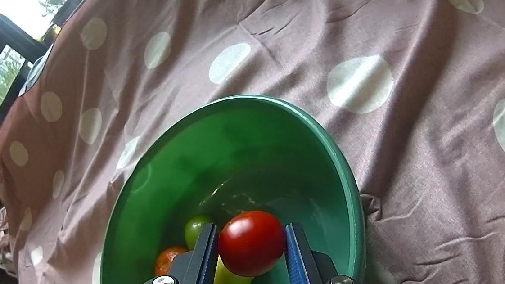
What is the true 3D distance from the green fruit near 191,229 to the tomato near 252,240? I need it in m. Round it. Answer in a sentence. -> The Euclidean distance from the green fruit near 191,229 to the tomato near 252,240 measures 0.12 m.
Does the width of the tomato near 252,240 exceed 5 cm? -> nope
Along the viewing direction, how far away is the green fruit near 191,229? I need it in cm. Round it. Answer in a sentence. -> The distance from the camera to the green fruit near 191,229 is 22 cm.
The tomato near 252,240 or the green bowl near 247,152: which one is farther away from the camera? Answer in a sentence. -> Of the tomato near 252,240 and the green bowl near 247,152, the one farther from the camera is the green bowl.
